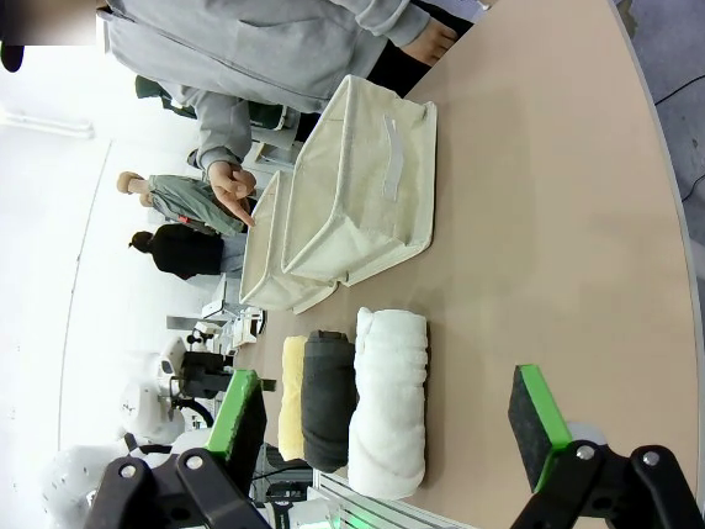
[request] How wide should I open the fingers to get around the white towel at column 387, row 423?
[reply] approximately 7.1 centimeters
